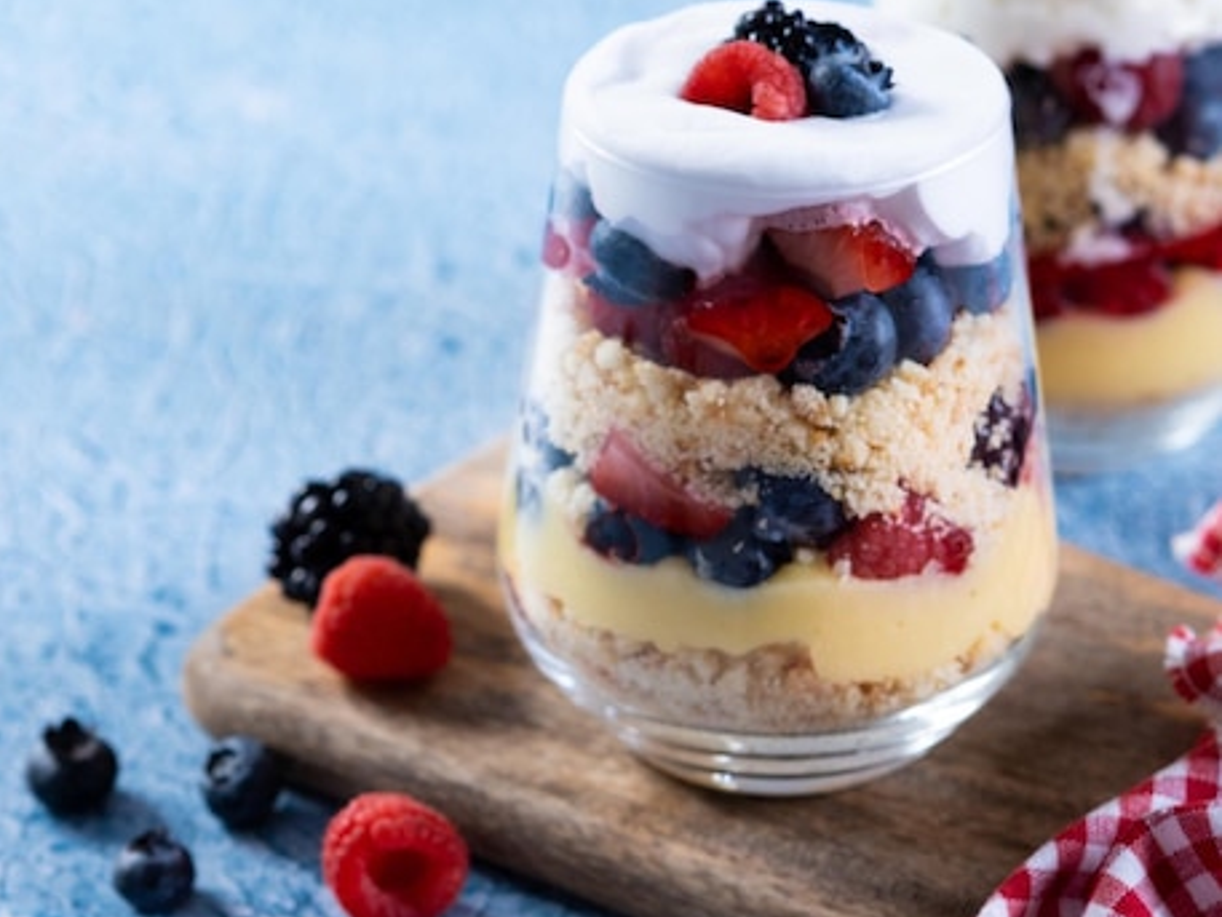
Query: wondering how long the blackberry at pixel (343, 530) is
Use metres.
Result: 0.026 metres
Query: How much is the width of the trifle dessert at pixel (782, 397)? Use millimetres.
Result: 74 millimetres
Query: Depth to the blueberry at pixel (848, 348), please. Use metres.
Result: 0.573 metres
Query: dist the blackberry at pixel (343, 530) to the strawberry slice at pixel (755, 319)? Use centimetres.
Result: 13.3 centimetres
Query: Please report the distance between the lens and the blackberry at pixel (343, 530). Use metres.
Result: 0.688 metres
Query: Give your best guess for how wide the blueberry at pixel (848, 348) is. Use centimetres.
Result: 1.5 centimetres
